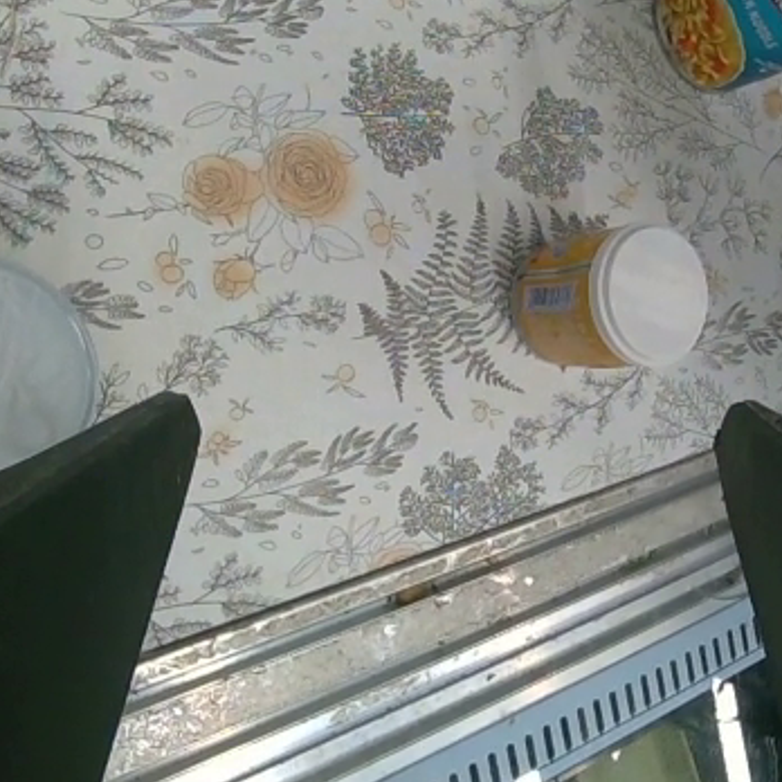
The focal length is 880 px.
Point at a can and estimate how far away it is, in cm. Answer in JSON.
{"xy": [614, 297], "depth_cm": 38.0}
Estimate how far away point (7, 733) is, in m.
0.09
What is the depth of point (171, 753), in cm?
34.5
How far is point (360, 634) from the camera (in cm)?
39.0
